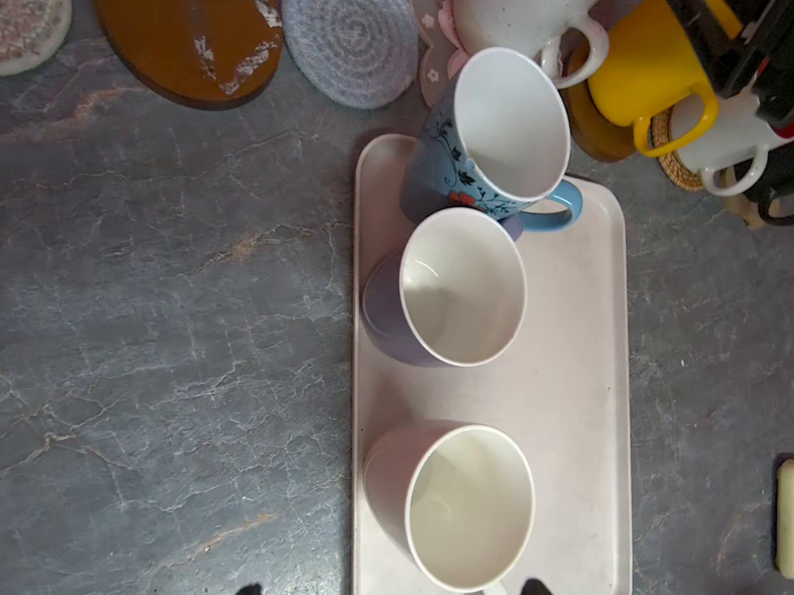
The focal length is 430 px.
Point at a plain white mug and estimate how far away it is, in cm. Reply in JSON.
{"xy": [520, 18], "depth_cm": 30.3}
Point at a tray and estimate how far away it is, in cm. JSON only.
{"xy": [550, 392], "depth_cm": 38.0}
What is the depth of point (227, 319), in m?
0.280
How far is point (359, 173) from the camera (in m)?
0.305
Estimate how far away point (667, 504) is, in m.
0.439
